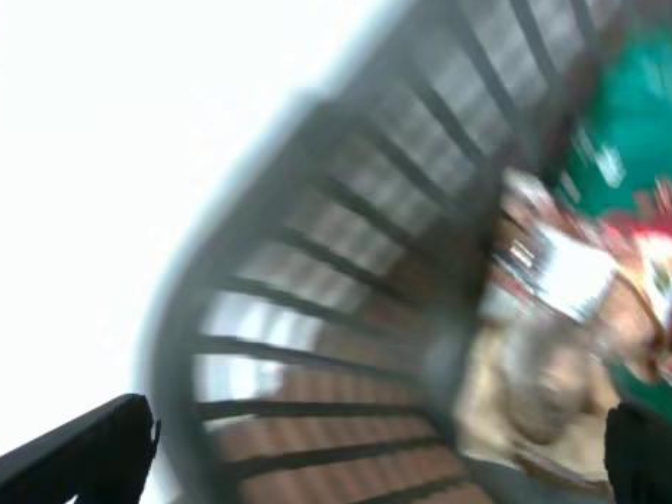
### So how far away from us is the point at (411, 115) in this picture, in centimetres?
Roughly 26.8 centimetres

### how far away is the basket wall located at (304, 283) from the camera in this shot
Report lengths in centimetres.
Roughly 30.0 centimetres

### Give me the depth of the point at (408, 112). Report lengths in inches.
Roughly 10.5 inches

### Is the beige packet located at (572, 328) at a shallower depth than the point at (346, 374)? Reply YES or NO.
YES

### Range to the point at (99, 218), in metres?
Roughly 0.338 metres

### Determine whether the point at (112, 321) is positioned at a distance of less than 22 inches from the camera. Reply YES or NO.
YES

